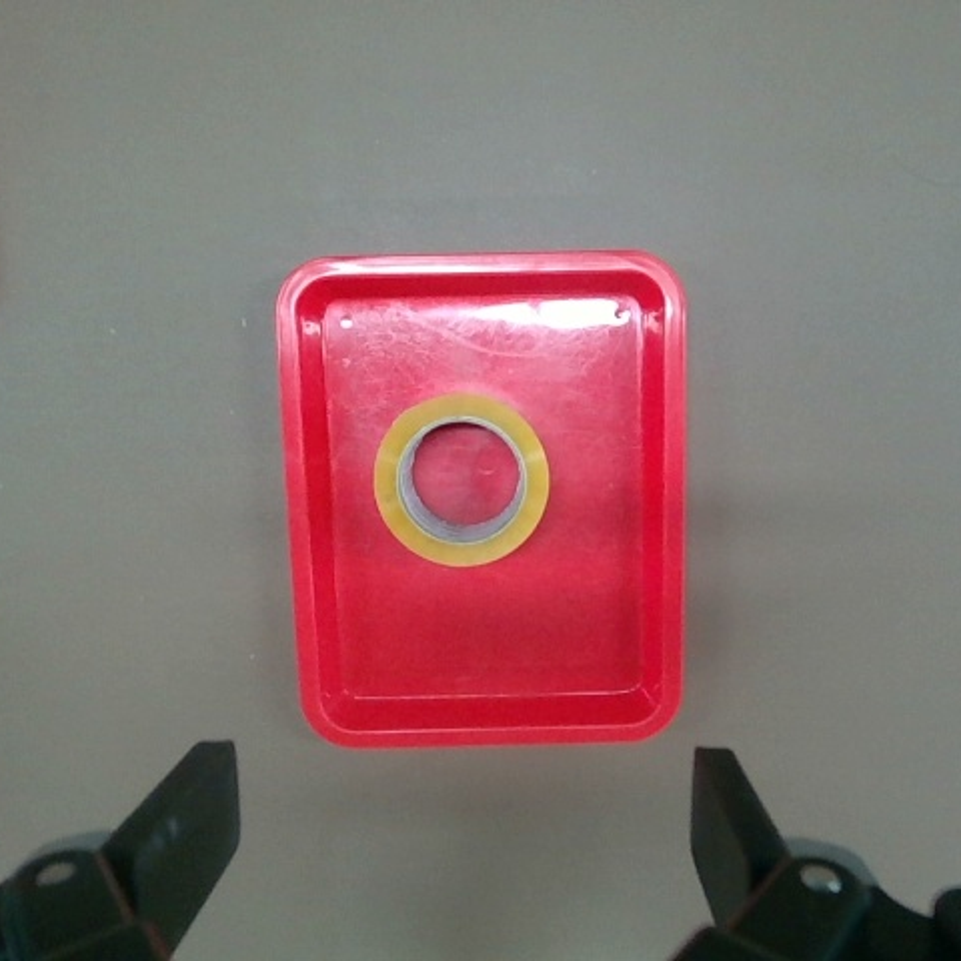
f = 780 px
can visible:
No
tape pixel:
389,483
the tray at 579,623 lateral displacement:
Right: 2 inches
